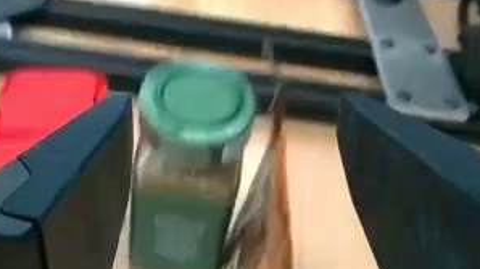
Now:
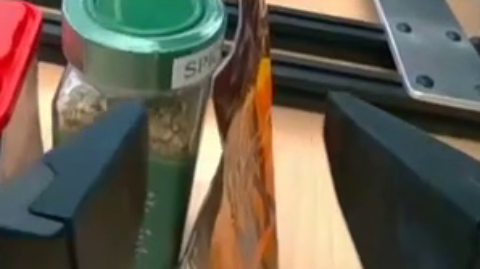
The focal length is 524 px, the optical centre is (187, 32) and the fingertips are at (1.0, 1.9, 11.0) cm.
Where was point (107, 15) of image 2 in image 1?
[171, 108]
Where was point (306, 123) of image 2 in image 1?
[316, 136]
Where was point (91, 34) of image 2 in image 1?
[161, 124]
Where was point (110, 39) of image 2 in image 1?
[178, 132]
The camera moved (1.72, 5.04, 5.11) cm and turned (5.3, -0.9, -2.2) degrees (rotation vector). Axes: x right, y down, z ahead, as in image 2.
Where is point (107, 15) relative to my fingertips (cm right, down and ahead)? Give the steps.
Match in image 1: (171, 108)
Lens distortion: small
Without the rotation = (171, 108) rotated by (-5.3, 0.9, 2.2) degrees = (175, 158)
Parallax in y = 158 - 15 = 143 px
Pixels from centre = 158 - 32 = 126 px
Depth = (focal length * move down - pixels from centre * move ahead) / parallax = (524 * 5.04 - 126 * 5.11) / 143 = (2640.96 - 643.86) / 143 = 1997.1 / 143 = 14.0 cm
Right of the camera = (x - centre x) * depth / focal length = (107 - 187) * 14.0 / 524 = -2.1 cm
Down from the camera = (y - centre y) * depth / focal length = (15 - 32) * 14.0 / 524 = -0.5 cm
From the fingertips = (right, down, depth) - fingertips = (-2.1, -0.5, 14.0) - (1.0, 1.9, 11.0) = (-3.1, -2.4, 3.0) cm
Would closing now pinch that exact spot? no
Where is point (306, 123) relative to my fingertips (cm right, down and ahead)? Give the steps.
Match in image 1: (316, 136)
Lens distortion: small
Without the rotation = (316, 136) rotated by (-5.3, 0.9, 2.2) degrees = (323, 193)
Parallax in y = 193 - 123 = 70 px
Pixels from centre = 193 - 32 = 161 px
Depth = (focal length * move down - pixels from centre * move ahead) / parallax = (524 * 5.04 - 161 * 5.11) / 70 = (2640.96 - 822.71) / 70 = 1818.25 / 70 = 26.0 cm
Right of the camera = (x - centre x) * depth / focal length = (306 - 187) * 26.0 / 524 = 5.9 cm
Down from the camera = (y - centre y) * depth / focal length = (123 - 32) * 26.0 / 524 = 4.5 cm
From the fingertips = (right, down, depth) - fingertips = (5.9, 4.5, 26.0) - (1.0, 1.9, 11.0) = (4.9, 2.6, 15.0) cm
Would closing now pinch that exact spot? no
